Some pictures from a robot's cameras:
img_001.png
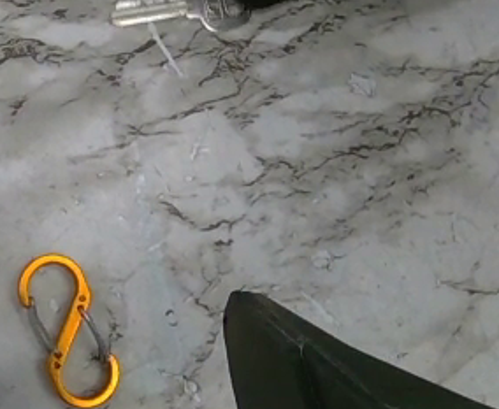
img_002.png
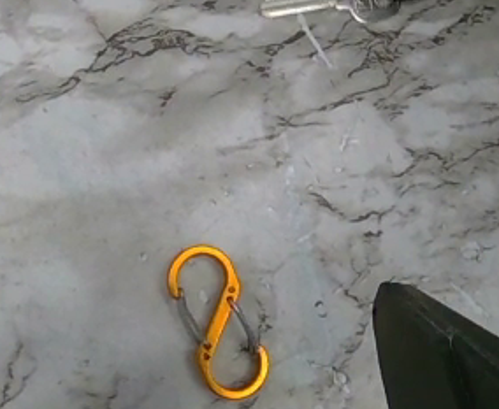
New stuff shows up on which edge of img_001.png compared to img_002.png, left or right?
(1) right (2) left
(1) right
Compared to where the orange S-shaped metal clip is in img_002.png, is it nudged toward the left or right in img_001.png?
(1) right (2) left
(2) left
